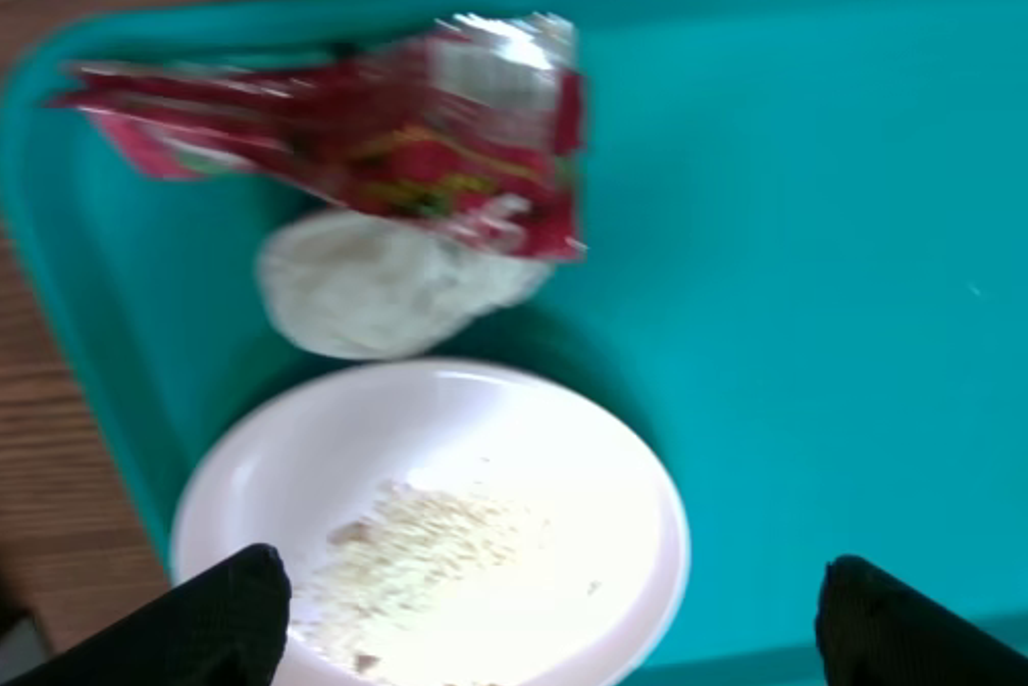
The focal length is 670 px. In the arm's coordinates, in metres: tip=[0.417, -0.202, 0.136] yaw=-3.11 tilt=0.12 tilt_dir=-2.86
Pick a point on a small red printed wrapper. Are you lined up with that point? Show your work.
Small red printed wrapper: at (425, 131)
Where the gripper would land: (513, 306)
Error right in the picture ≈ -0.022 m
Error up in the picture ≈ 0.050 m
Picture right, in the arm's axes = (cos(yaw), sin(yaw)) = (cos(-3.11), sin(-3.11)) = (-1.000, -0.032)
Picture up, in the arm's axes = (-sin(yaw), cos(yaw)) = (0.032, -1.000)
Move = error right · picture right + error up · picture up = -0.022 · (-1.000, -0.032) + 0.050 · (0.032, -1.000) = (0.024, -0.049) m
Target = tip + move = (0.417, -0.202) + (0.024, -0.049) = (0.441, -0.251) m
Distance to move = √(0.024² + (-0.049)²) = 0.055 m
Lined up (within 0.02 m)? 0.055 ≥ 0.02, so no
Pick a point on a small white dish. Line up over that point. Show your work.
Small white dish: at (421, 423)
Where the gripper would land: (513, 306)
Error right in the picture ≈ -0.033 m
Error up in the picture ≈ -0.050 m
Picture right, in the arm's axes = (cos(yaw), sin(yaw)) = (cos(-3.11), sin(-3.11)) = (-1.000, -0.032)
Picture up, in the arm's axes = (-sin(yaw), cos(yaw)) = (0.032, -1.000)
Move = error right · picture right + error up · picture up = -0.033 · (-1.000, -0.032) + (-0.050) · (0.032, -1.000) = (0.031, 0.051) m
Target = tip + move = (0.417, -0.202) + (0.031, 0.051) = (0.448, -0.151) m
Distance to move = √(0.031² + 0.051²) = 0.060 m
Lined up to begin with (within 0.02 m)? 0.060 ≥ 0.02, so no
